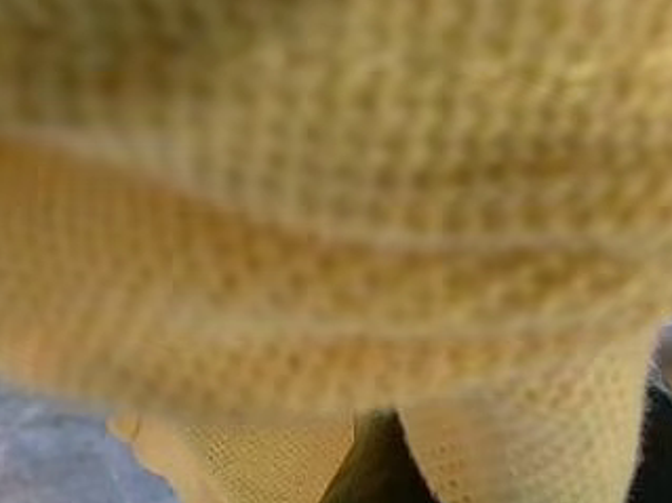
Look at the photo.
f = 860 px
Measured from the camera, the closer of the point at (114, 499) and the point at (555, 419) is the point at (555, 419).
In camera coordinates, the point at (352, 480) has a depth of 6.5 cm.
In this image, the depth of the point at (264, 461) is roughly 10.5 cm.
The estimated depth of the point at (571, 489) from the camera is 5.6 cm.
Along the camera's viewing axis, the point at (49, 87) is 6.0 cm out.
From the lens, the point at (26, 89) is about 6.0 cm away.
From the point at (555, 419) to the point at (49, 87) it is 4.0 cm.
